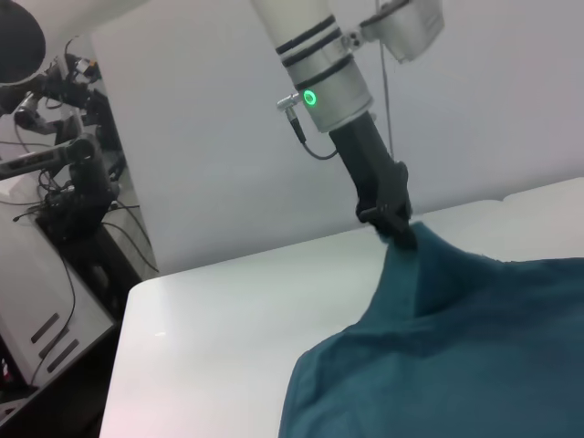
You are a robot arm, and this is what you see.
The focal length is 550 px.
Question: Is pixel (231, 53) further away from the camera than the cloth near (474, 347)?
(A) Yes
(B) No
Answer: (A)

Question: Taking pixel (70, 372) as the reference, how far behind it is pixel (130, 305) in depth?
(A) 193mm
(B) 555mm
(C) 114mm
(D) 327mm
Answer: (C)

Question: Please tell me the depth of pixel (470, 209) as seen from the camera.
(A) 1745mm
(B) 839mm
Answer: (B)

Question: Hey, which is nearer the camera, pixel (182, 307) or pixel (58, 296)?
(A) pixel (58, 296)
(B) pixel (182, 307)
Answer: (B)

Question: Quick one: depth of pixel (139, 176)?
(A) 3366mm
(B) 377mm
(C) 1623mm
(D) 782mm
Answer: (D)

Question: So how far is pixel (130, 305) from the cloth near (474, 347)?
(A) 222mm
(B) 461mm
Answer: (B)

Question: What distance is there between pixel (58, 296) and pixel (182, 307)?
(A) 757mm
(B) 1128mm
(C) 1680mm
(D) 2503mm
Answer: (B)

